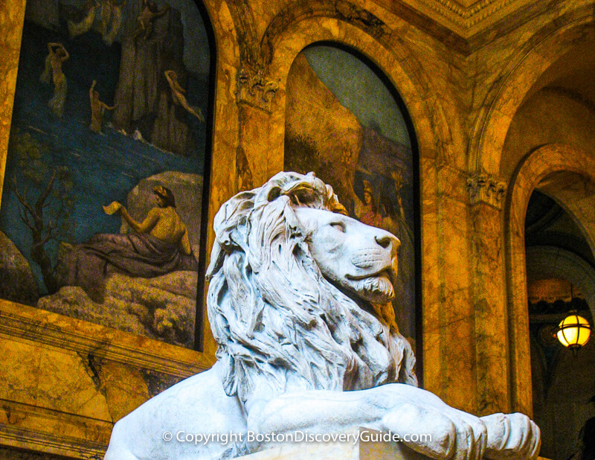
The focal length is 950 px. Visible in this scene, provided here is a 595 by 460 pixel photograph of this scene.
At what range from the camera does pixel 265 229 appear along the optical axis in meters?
3.10

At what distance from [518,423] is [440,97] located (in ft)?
30.4

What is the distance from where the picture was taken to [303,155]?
9953mm

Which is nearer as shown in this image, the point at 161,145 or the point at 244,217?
the point at 244,217

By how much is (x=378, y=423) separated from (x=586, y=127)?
1167cm

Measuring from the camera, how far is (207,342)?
320 inches

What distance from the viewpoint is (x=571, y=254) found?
15516mm

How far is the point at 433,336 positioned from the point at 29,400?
16.0ft

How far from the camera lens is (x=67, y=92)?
8.07 m

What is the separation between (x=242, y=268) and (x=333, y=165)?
23.7 feet

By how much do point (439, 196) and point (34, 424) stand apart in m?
5.81

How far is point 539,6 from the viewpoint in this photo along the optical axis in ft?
37.9

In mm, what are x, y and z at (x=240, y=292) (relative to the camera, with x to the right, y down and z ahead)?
(-185, 204, 3074)

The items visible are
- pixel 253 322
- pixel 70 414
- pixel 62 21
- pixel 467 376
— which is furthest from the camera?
pixel 467 376

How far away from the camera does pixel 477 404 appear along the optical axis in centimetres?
1027

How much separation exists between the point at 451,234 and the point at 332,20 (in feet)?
9.19

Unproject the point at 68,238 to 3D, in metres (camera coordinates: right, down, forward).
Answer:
(-1.84, 0.07, 7.61)

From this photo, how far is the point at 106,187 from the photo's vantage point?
26.4 ft

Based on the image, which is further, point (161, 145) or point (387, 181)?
point (387, 181)

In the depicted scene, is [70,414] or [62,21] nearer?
[70,414]

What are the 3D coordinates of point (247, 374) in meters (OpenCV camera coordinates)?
(-0.16, 0.45, 2.97)

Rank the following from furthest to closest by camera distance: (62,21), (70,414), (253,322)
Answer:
1. (62,21)
2. (70,414)
3. (253,322)

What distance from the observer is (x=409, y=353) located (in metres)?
3.12
